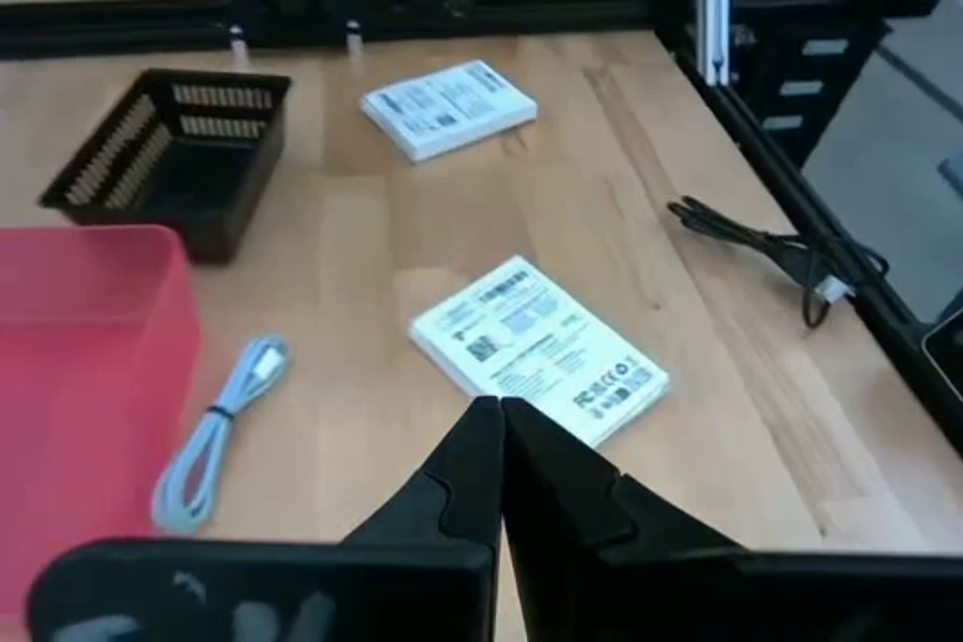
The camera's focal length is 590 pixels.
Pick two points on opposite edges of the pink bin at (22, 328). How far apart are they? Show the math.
Actual size ≈ 18.0 cm
Opposite edges: (21, 230), (21, 603)
Apparent size = 603 - 230 = 373 px
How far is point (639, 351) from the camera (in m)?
0.34
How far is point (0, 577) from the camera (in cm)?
25.4
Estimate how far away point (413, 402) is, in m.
0.32
